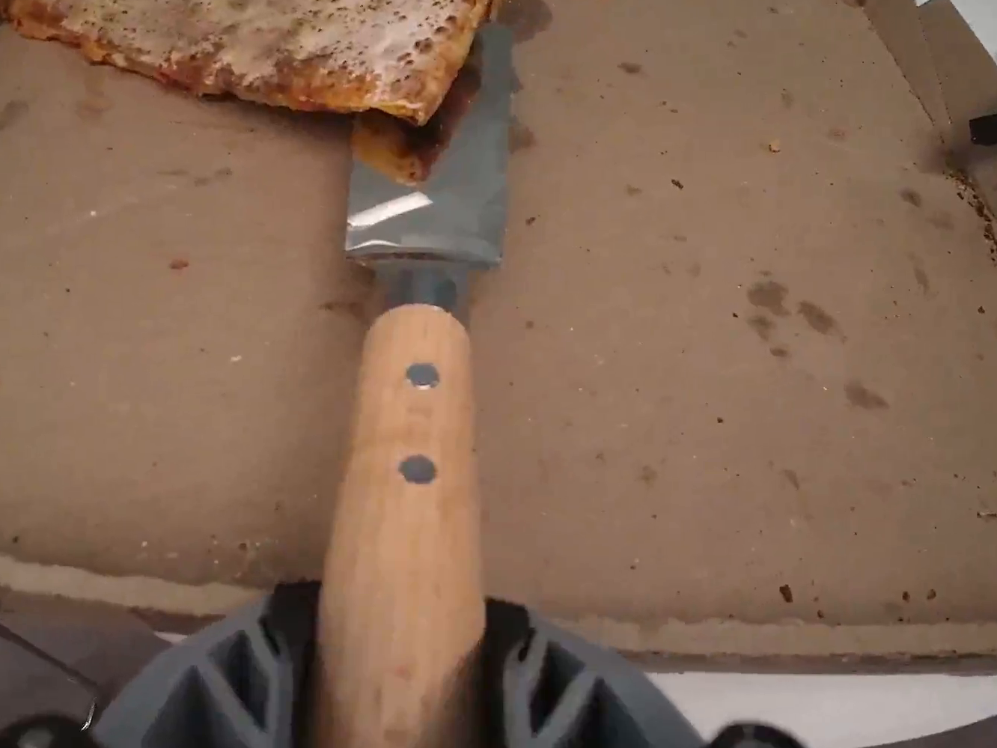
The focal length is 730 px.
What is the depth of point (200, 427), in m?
0.184
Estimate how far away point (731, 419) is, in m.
0.209
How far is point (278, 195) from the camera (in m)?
0.229
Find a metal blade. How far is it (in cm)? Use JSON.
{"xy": [448, 215], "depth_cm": 20.2}
